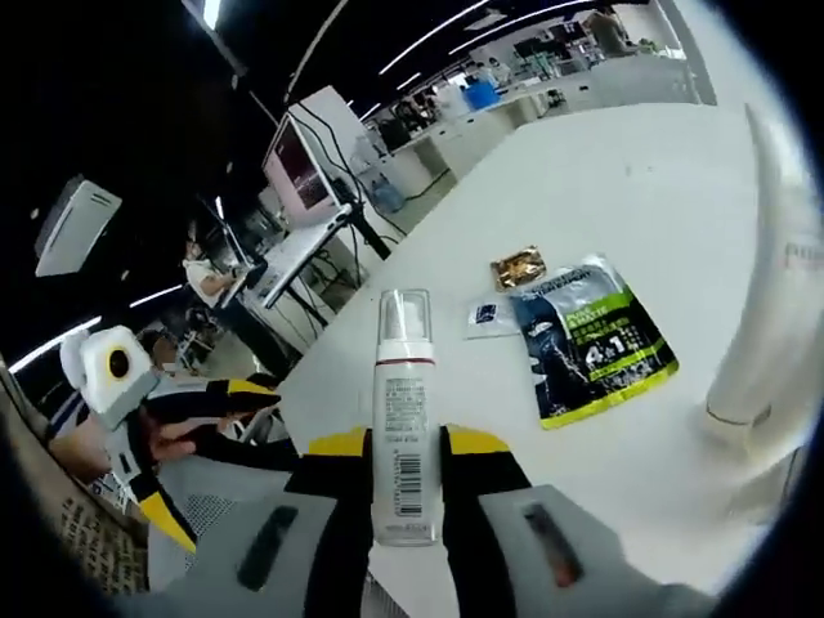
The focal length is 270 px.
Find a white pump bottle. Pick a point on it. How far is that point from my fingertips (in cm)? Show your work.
Where the fingertips would meet: at (432, 418), depth ≈ 12.8 cm
White pump bottle: at (406, 419), depth ≈ 10.2 cm
Forward = object depth - fingertip depth = 10.2 - 12.8 = -2.6 cm
Right of the fingertips ≈ -1.3 cm
Down from the fingertips ≈ -1.1 cm
Distance = √(forward² + right² + down²) = √((-2.6)² + (-1.3)² + (-1.1)²) = 3.1 cm
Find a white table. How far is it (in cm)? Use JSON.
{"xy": [617, 168], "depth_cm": 30.5}
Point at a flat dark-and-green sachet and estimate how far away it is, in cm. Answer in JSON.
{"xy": [595, 352], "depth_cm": 17.5}
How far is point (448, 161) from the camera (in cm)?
267.3
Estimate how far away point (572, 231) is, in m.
0.284
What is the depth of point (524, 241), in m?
0.329
